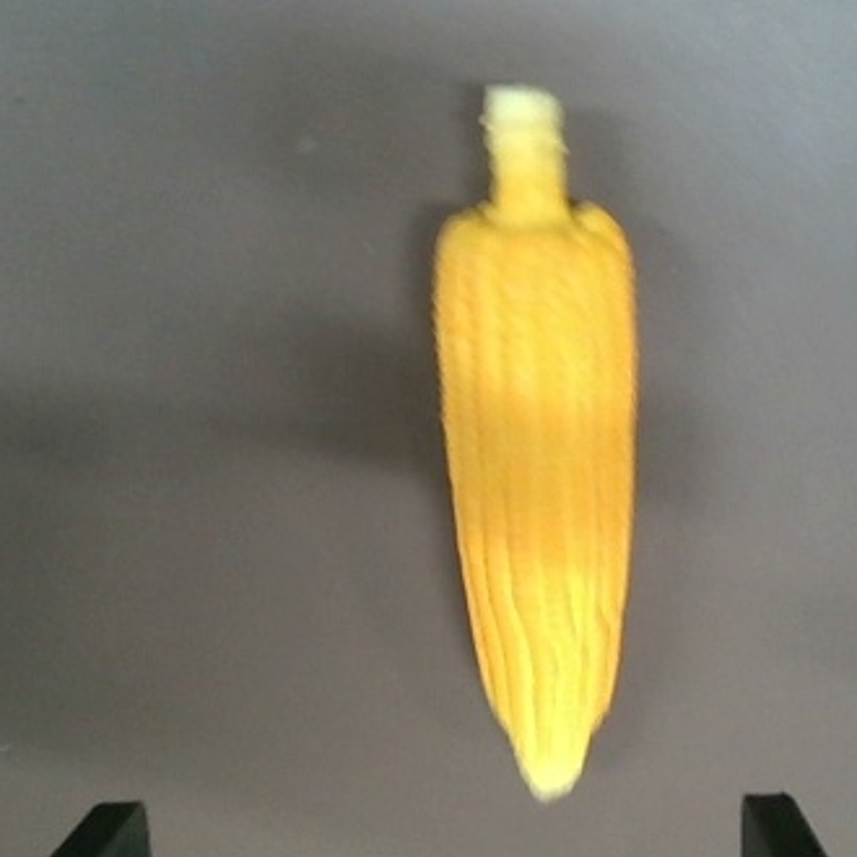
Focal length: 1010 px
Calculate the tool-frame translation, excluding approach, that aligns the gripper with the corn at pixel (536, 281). right by 1.6 cm; up by 8.9 cm
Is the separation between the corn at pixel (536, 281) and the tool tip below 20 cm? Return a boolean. true
